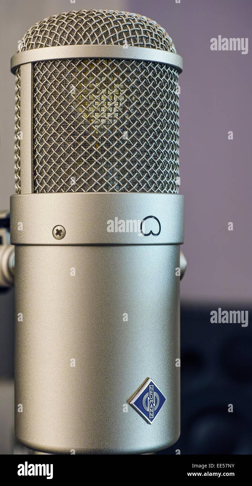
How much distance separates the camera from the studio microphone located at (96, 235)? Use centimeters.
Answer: ~27.6 centimeters
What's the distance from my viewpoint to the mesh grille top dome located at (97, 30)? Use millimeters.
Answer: ~281 millimeters
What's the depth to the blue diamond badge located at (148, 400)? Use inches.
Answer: ~11.0 inches
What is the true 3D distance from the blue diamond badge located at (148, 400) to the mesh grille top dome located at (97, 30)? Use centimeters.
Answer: ~13.4 centimeters
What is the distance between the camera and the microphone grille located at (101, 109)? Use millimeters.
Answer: ~277 millimeters
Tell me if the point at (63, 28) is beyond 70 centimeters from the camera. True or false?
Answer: False
